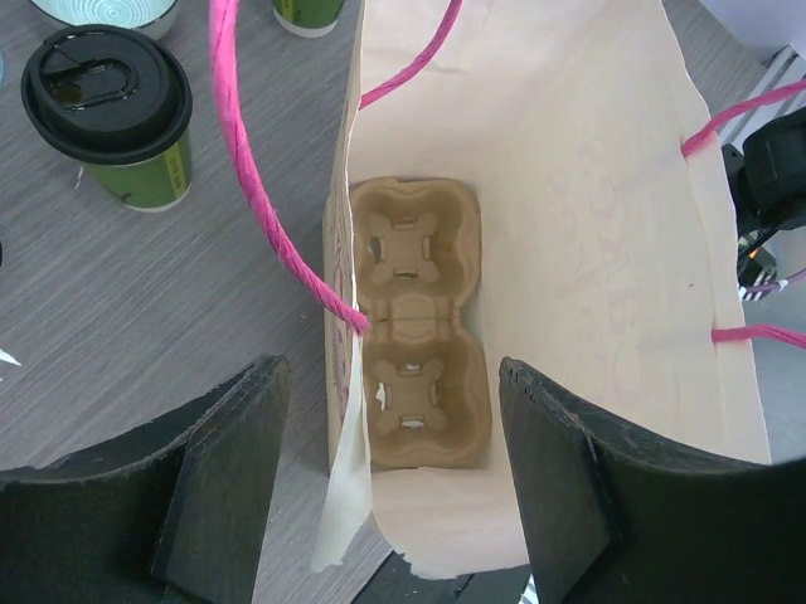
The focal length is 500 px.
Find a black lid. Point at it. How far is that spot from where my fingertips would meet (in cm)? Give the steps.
Where the fingertips would meet: pixel (393, 365), depth ≈ 14.9 cm
Black lid: pixel (107, 97), depth ≈ 27.6 cm
Forward = object depth − fingertip depth = 27.6 − 14.9 = 12.7 cm
Right of the fingertips ≈ -16.4 cm
Down from the fingertips ≈ -13.5 cm
Total distance = √(forward² + right² + down²) = √(12.7² + (-16.4)² + (-13.5)²) = 24.7 cm
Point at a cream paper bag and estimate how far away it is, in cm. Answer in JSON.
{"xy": [556, 106], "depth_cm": 30.1}
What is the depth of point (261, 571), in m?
0.347
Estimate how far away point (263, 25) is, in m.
0.448
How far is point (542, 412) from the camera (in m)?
0.102
